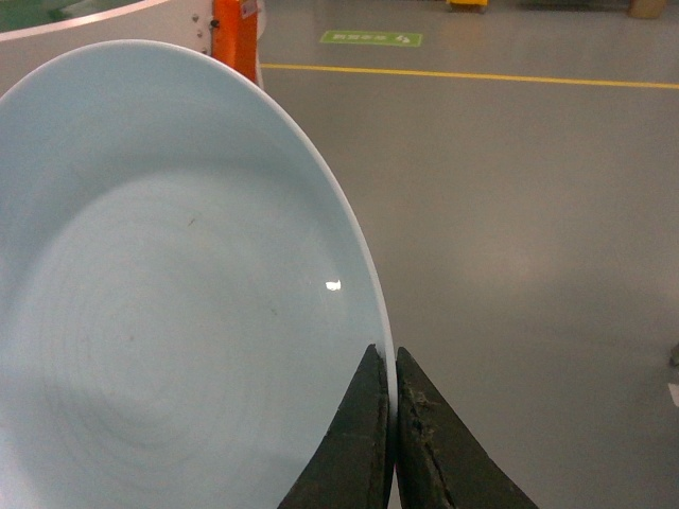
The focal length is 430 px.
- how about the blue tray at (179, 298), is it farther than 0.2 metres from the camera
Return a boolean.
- False
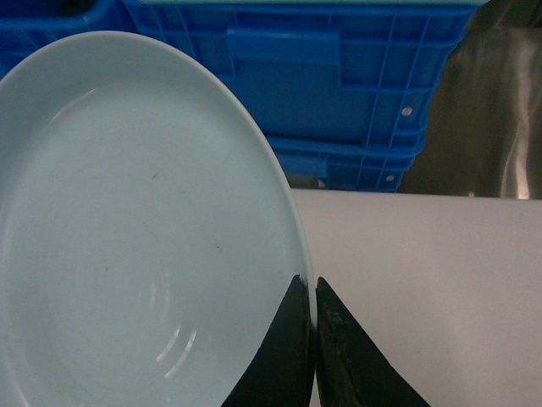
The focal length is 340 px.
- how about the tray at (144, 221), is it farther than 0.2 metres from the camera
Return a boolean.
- False
